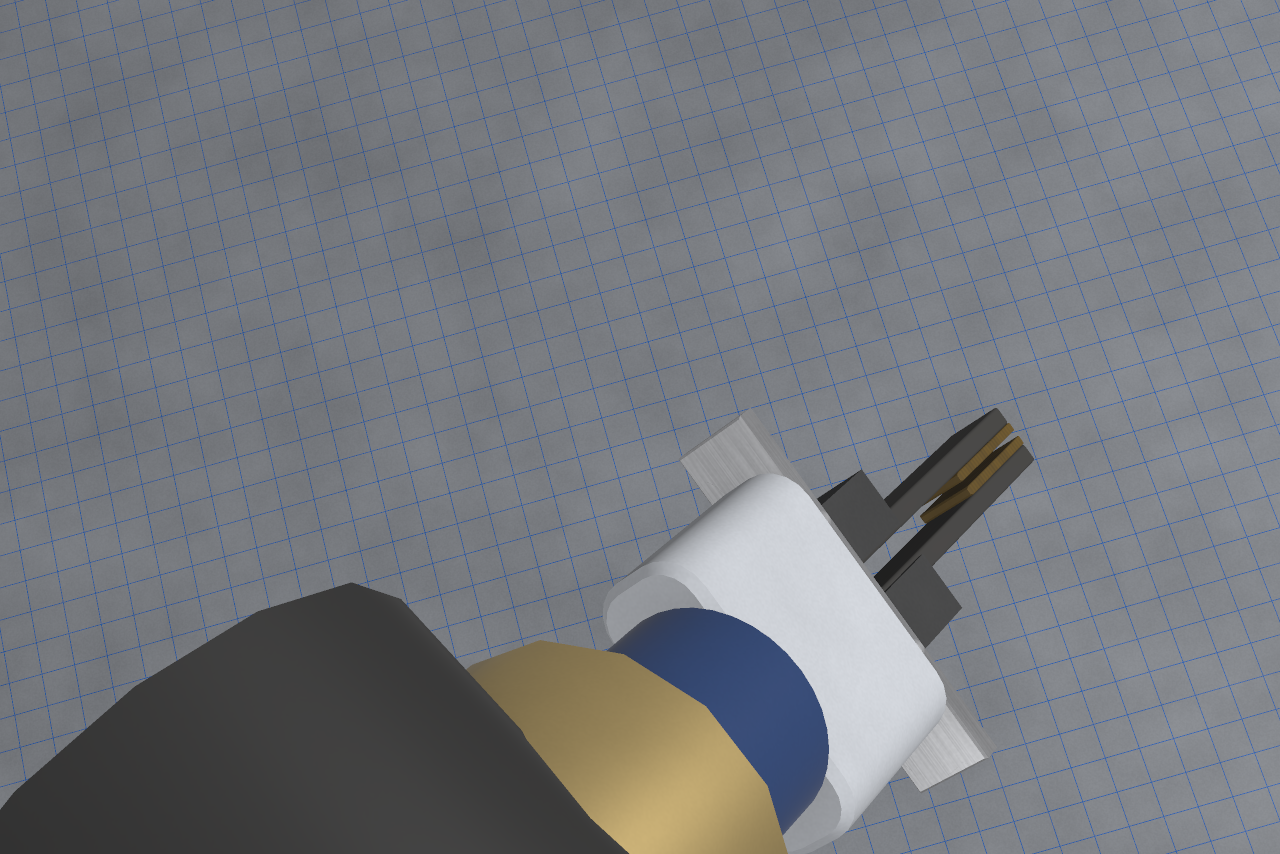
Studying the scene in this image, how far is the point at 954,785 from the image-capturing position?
902 millimetres

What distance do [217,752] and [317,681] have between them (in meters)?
0.02

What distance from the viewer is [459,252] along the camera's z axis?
1003 mm

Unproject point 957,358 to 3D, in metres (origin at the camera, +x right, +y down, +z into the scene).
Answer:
(0.134, -0.029, 0.965)

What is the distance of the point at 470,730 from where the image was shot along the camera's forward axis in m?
0.35

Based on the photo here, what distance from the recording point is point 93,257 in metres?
1.02

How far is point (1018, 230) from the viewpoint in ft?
3.23

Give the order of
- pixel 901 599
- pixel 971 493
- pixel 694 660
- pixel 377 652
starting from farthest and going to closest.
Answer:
1. pixel 971 493
2. pixel 901 599
3. pixel 694 660
4. pixel 377 652

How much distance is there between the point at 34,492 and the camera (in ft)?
3.21

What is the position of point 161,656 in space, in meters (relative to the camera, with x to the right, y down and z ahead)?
(-0.198, 0.095, 0.949)

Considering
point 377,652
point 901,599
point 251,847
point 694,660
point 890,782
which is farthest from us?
point 890,782

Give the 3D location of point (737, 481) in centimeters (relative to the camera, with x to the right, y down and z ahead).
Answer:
(2.1, 1.2, 49.6)

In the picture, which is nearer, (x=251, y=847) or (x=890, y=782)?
(x=251, y=847)

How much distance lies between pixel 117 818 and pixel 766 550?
175 mm

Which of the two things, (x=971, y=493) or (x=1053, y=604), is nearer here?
(x=971, y=493)

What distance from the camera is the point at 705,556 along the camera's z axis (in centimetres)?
45.4

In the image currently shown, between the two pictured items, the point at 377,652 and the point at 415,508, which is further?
the point at 415,508

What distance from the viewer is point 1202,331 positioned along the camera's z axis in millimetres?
960

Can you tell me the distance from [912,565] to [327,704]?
7.87 inches

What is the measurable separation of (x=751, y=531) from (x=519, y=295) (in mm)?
537

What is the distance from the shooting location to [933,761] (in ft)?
1.63

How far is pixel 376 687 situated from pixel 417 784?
0.75 inches

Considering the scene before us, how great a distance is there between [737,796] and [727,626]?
5.6cm
